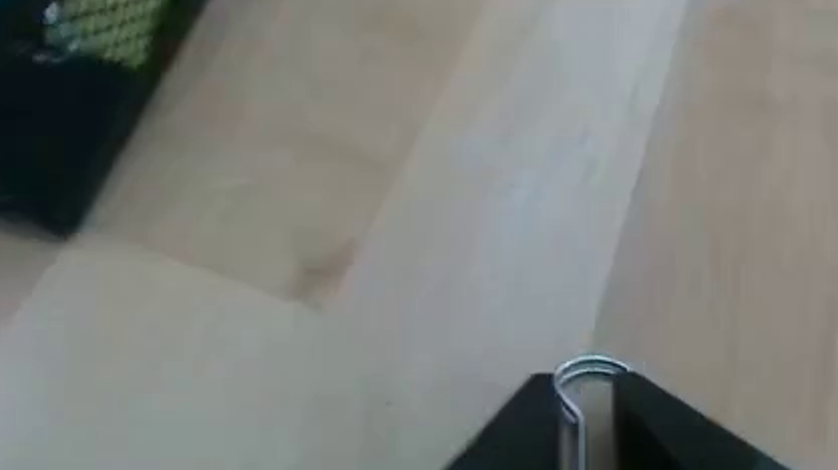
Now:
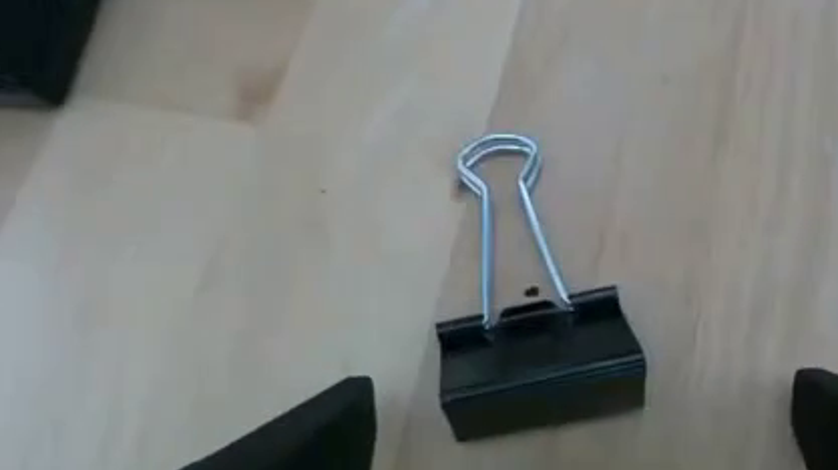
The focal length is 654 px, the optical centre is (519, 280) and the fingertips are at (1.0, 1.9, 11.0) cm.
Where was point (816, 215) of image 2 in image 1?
out of view
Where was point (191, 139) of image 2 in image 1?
[233, 312]
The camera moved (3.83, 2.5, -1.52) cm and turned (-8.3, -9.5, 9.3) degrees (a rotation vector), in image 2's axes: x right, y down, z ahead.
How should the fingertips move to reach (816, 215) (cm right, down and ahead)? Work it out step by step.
Match in image 1: out of view, so can't triangulate
Estimated depth ≈ 12.1 cm
Right of the camera = (x - centre x) · depth / focal length = (816 - 519) · 12.1 / 654 = 5.5 cm
Down from the camera = (y - centre y) · depth / focal length = (215 - 280) · 12.1 / 654 = -1.2 cm
From the fingertips = (right, down, depth) - fingertips = (5.5, -1.2, 12.1) - (1.0, 1.9, 11.0) = (4.5, -3.1, 1.1) cm
Between the fingers? no
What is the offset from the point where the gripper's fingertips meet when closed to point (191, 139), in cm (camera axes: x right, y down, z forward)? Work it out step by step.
Match in image 1: (233, 312)
Lens distortion: small
Corrected for the turn = (233, 312) rotated by (8.3, 9.5, -9.3) degrees = (355, 253)
Shift in x = 355 - 191 = 164 px
Pixels from centre = 355 - 519 = -164 px
Depth = (focal length · move right - pixels from centre · move ahead) / shift = (654 · 3.83 - (-164) · (-1.52)) / 164 = (2504.82 - 249.28) / 164 = 2255.54 / 164 = 13.8 cm
Right of the camera = (x - centre x) · depth / focal length = (191 - 519) · 13.8 / 654 = -6.9 cm
Down from the camera = (y - centre y) · depth / focal length = (139 - 280) · 13.8 / 654 = -3.0 cm
From the fingertips = (right, down, depth) - fingertips = (-6.9, -3.0, 13.8) - (1.0, 1.9, 11.0) = (-7.9, -4.9, 2.8) cm
Between the fingers? no
